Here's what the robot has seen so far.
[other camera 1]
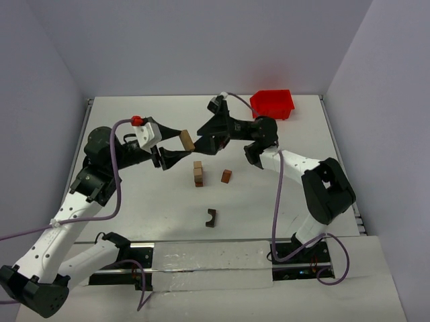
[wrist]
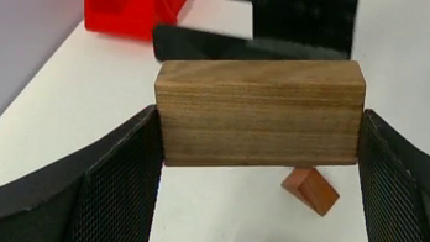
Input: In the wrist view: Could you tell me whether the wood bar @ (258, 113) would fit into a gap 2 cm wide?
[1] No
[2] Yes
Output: 1
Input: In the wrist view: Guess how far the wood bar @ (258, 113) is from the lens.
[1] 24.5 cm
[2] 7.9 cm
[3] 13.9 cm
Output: 3
